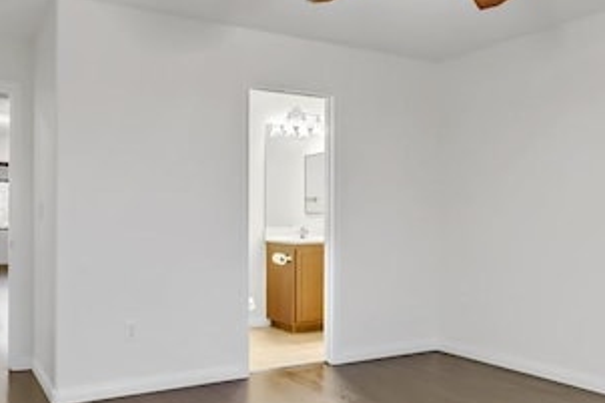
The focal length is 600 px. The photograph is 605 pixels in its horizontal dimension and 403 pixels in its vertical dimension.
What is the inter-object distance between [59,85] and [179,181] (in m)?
0.92

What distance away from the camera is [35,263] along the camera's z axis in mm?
4266

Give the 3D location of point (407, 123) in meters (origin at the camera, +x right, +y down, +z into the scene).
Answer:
(0.86, -0.64, 5.04)

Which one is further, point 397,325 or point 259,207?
point 259,207

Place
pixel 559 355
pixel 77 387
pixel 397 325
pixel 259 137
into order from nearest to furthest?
pixel 77 387 → pixel 559 355 → pixel 397 325 → pixel 259 137

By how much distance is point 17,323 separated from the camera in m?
4.37

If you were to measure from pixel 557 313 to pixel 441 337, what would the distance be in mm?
1128

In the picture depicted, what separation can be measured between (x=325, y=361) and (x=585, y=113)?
2.55 meters

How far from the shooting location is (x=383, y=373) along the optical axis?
14.2ft

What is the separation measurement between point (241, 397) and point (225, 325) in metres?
0.56

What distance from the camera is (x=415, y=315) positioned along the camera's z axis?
16.4ft

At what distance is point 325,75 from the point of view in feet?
15.1

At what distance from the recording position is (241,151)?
417 centimetres

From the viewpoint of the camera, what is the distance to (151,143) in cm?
383

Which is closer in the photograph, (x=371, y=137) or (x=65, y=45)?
(x=65, y=45)

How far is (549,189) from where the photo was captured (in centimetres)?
430

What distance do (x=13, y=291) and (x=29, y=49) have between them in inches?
71.2

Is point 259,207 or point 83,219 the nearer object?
point 83,219

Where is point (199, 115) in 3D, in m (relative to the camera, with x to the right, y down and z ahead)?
(-0.69, -0.57, 4.02)

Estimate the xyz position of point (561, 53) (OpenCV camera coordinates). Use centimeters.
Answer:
(177, -101, 422)

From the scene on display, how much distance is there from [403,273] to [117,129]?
2555mm

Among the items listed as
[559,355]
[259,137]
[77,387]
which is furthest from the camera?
[259,137]

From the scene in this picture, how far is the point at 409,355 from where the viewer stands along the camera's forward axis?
488 cm
